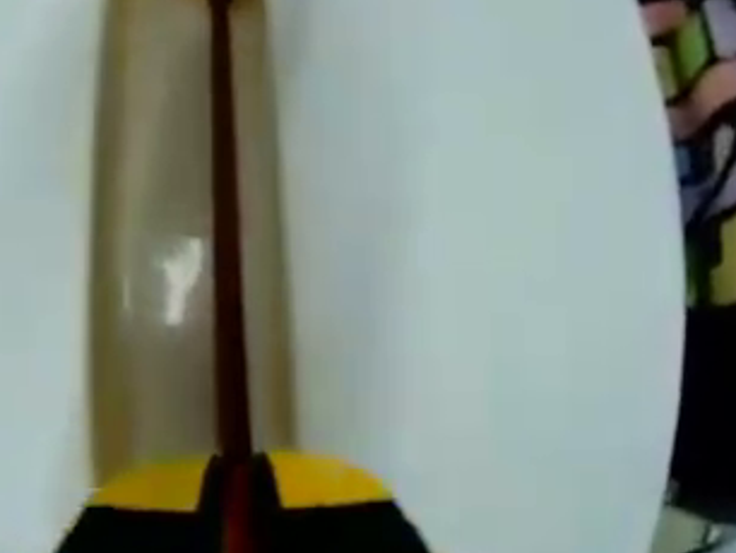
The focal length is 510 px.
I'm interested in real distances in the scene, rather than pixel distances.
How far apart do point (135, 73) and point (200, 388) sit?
0.322 ft

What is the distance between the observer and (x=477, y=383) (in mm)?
161

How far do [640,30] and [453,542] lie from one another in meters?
0.28

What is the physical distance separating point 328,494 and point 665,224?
20.6 cm

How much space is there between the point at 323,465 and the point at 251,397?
0.139 ft

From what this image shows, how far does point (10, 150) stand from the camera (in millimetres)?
119

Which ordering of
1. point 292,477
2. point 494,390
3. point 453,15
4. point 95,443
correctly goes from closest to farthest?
1. point 292,477
2. point 95,443
3. point 494,390
4. point 453,15

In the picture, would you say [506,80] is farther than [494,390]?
Yes

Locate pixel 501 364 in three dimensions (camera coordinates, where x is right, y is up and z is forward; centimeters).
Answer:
(4.6, -2.9, 16.5)

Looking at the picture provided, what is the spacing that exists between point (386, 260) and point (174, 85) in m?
0.09

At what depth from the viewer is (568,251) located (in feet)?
0.60

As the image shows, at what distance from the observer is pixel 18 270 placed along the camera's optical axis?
0.380 ft

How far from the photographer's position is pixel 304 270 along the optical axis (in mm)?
146

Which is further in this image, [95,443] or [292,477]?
[95,443]

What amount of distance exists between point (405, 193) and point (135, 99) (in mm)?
90

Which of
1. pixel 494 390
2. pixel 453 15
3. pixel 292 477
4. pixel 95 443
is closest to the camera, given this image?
pixel 292 477

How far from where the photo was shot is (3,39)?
0.400ft

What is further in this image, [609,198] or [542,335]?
[609,198]

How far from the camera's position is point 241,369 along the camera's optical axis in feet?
0.41

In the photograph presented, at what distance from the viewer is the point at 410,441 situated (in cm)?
14.9

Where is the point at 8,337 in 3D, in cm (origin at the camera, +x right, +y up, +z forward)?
(-9.7, -1.9, 11.2)

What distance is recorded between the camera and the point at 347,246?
15.2 cm

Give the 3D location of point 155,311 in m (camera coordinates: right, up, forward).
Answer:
(-0.057, -0.010, 0.127)
